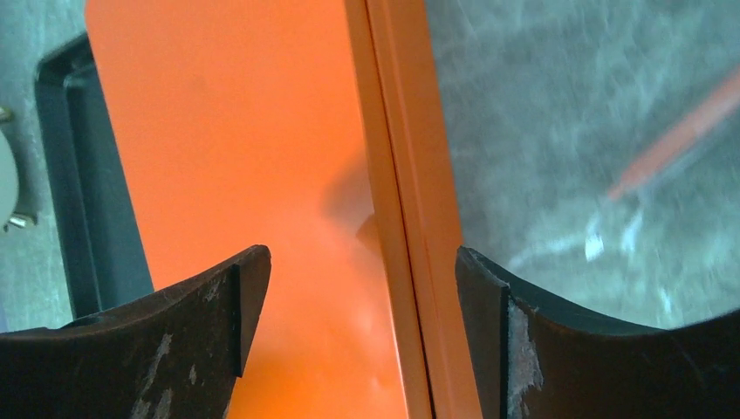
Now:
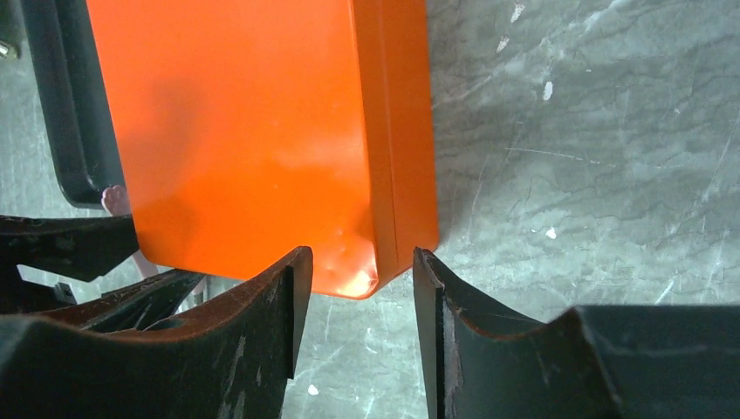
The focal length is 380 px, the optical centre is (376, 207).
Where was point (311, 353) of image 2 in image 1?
out of view
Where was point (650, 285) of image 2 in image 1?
out of view
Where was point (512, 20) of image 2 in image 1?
hidden
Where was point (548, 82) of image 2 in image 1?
hidden
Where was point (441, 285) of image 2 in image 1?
on the gripper
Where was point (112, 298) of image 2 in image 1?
out of view
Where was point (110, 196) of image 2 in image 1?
hidden
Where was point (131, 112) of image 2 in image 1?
hidden
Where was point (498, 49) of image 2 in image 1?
hidden
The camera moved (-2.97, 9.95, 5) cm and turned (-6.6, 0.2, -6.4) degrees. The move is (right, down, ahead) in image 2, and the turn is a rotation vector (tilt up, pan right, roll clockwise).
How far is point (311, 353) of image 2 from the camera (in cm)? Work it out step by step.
Match in image 1: out of view, so can't triangulate
Depth ≈ 28.7 cm
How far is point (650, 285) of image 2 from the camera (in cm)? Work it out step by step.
Match in image 1: out of view, so can't triangulate
Depth ≈ 16.6 cm
